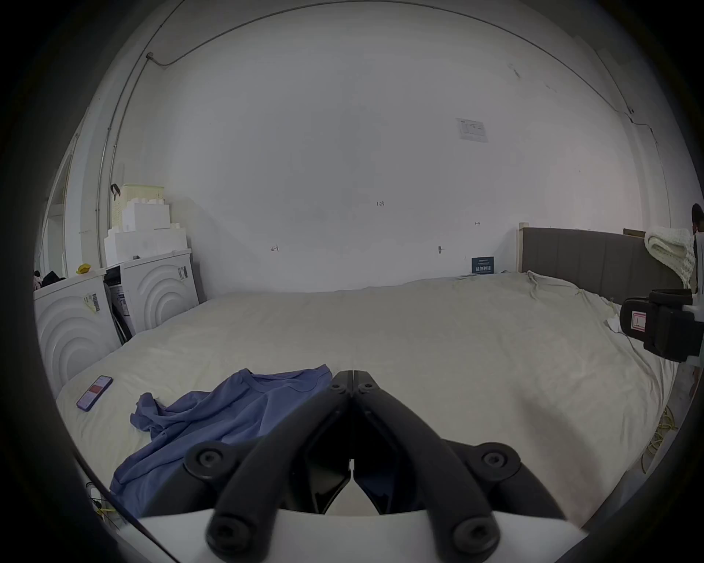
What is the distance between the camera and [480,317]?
59.4cm

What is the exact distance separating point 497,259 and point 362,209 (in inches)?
36.68

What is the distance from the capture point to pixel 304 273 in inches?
47.37

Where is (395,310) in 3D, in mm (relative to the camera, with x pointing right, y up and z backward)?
(158, -104, -751)

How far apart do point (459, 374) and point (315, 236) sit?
3.301 ft

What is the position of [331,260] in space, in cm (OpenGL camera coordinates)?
(-12.0, 12.7, -118.2)

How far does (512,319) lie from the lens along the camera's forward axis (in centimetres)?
53.6

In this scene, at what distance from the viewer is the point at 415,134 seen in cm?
99.7

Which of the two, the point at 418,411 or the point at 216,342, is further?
the point at 216,342

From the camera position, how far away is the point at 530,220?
42.08 inches

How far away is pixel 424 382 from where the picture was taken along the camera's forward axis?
365mm

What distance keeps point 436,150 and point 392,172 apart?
32.5cm

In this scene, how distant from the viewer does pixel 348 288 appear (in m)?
1.212

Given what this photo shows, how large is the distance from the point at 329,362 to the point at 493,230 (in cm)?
126.2

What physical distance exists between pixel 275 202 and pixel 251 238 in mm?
272

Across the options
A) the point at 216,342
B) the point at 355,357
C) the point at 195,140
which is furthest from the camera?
the point at 195,140

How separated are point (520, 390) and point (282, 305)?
90.8 centimetres

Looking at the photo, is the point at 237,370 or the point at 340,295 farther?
the point at 340,295

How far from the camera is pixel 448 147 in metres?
1.004

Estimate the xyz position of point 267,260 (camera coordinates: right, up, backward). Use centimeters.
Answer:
(-51.4, 13.4, -119.3)

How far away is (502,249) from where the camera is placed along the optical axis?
3.705ft

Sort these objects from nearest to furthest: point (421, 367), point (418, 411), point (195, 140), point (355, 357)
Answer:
point (418, 411), point (421, 367), point (355, 357), point (195, 140)
